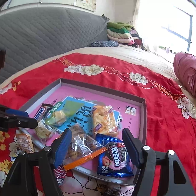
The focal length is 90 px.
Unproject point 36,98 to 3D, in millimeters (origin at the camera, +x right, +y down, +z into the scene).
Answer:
(-186, -2, 238)

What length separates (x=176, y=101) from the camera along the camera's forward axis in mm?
284

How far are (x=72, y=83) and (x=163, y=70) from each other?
0.706m

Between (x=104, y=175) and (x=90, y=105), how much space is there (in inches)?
7.11

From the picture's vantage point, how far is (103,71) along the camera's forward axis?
1.358ft

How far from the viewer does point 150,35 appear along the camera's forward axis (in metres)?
1.780

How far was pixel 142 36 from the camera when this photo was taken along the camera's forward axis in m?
1.841

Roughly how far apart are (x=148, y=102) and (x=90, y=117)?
19.3cm

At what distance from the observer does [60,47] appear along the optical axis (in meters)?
0.773

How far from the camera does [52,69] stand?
0.443 metres

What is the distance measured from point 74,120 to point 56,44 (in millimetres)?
832

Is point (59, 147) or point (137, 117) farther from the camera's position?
point (137, 117)

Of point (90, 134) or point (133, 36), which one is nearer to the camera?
point (90, 134)

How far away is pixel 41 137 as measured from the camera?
0.471 feet

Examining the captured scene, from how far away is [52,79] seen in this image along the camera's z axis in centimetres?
35.2

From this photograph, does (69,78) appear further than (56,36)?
No

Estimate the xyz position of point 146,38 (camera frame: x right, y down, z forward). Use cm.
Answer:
(126.9, -161.6, 183.9)
